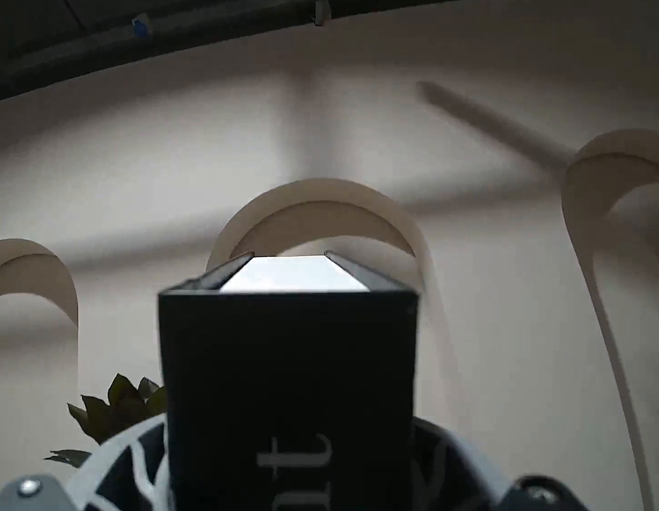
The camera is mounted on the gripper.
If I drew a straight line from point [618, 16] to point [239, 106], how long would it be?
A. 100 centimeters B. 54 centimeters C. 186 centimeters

C

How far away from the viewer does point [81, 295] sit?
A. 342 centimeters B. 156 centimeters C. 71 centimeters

B

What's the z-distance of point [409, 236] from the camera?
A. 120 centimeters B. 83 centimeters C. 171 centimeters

C

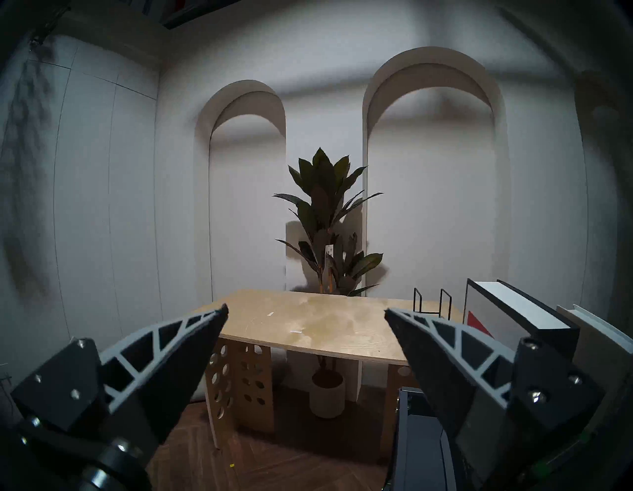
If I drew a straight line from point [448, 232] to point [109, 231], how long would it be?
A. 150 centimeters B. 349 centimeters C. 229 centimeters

C

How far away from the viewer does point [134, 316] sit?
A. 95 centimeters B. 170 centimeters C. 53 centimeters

B

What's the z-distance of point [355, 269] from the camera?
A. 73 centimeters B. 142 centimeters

B

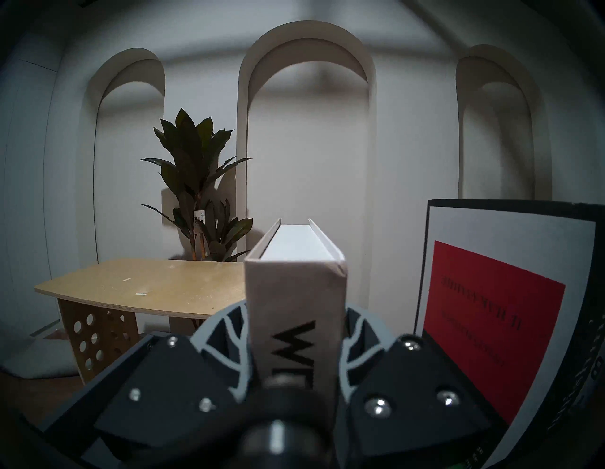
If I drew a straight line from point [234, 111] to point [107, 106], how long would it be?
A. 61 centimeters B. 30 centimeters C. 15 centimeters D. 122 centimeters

D

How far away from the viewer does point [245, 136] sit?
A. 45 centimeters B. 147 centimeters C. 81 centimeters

B

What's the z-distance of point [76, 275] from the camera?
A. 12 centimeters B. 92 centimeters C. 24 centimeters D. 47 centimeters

B

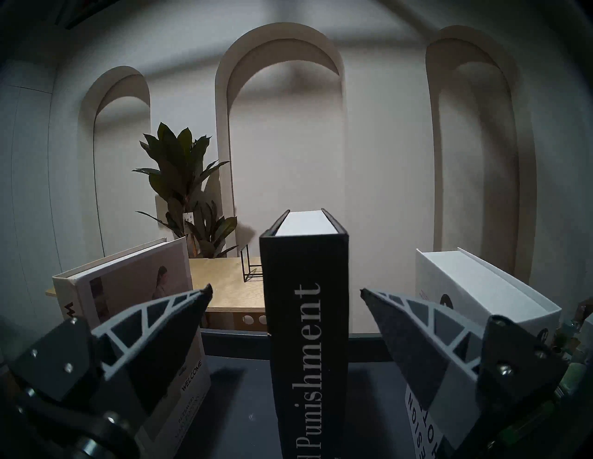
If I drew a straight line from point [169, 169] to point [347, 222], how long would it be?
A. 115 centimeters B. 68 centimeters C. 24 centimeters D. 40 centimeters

A

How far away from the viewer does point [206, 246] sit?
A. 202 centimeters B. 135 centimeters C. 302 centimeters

B

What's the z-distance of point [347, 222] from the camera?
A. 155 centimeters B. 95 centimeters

A

